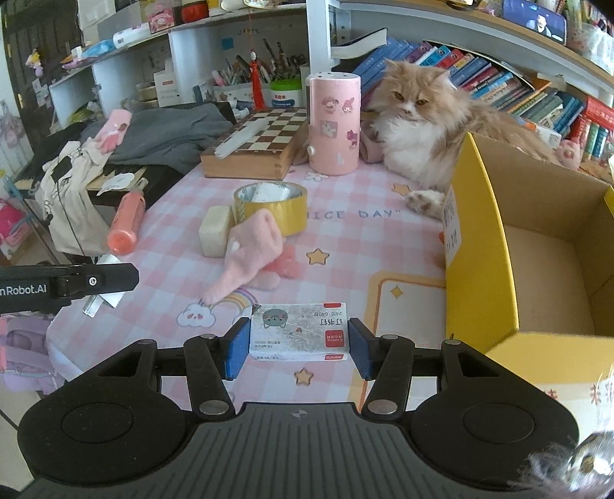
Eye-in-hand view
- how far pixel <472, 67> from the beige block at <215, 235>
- 62 cm.
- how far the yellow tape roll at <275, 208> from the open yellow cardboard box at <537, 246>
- 35 cm.
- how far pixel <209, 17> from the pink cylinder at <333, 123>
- 48 cm.
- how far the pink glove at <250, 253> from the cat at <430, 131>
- 35 cm.
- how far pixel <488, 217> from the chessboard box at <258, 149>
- 36 cm.
